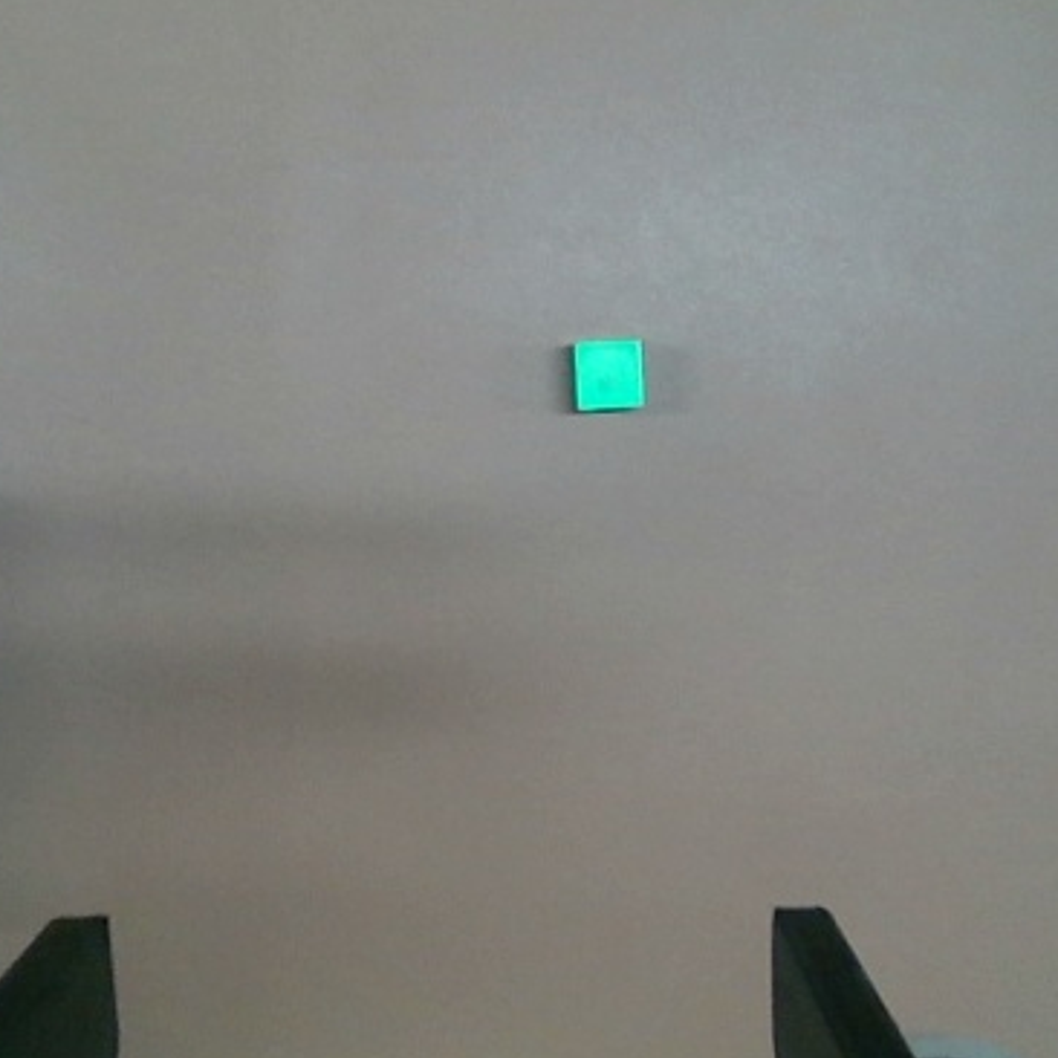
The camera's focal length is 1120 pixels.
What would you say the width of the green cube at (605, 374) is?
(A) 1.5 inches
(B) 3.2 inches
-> A
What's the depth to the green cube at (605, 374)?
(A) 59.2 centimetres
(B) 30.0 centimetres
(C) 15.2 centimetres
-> A
